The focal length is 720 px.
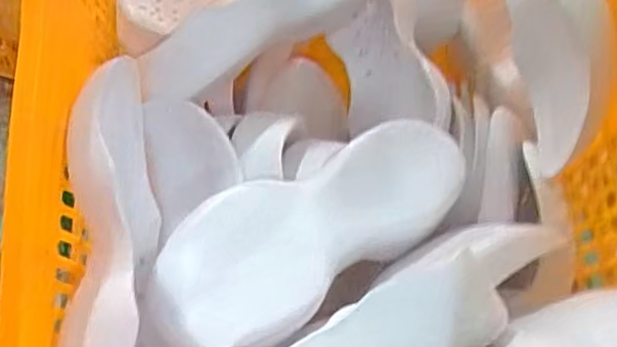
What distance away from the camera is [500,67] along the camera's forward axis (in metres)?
0.810

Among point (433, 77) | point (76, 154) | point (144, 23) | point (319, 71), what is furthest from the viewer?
point (319, 71)

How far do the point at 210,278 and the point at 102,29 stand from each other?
0.282 meters

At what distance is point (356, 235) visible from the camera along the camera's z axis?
604 millimetres

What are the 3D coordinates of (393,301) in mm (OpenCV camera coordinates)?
(53, 80, 449)

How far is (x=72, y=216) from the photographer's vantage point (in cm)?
56.1

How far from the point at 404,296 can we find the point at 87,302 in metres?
0.238

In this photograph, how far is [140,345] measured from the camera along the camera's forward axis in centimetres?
58.1

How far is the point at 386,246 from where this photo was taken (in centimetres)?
61.9

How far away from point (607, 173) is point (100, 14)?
1.601 feet

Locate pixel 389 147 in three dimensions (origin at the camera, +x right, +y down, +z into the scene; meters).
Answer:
(0.074, -0.023, 0.660)

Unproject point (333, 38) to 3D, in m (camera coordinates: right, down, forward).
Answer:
(0.031, -0.170, 0.900)

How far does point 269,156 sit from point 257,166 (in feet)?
0.057

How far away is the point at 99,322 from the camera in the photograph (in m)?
0.521

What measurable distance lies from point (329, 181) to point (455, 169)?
0.112 m

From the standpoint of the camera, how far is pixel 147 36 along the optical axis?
694 millimetres

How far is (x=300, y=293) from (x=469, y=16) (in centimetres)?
43.9

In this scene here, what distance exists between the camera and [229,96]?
2.574 ft

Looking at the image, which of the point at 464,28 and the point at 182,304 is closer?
the point at 182,304

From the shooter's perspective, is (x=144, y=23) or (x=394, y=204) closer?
(x=394, y=204)

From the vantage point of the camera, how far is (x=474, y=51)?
88.3 centimetres

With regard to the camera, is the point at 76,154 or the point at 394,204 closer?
the point at 76,154

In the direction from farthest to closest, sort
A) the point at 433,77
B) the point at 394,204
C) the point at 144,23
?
the point at 433,77
the point at 144,23
the point at 394,204
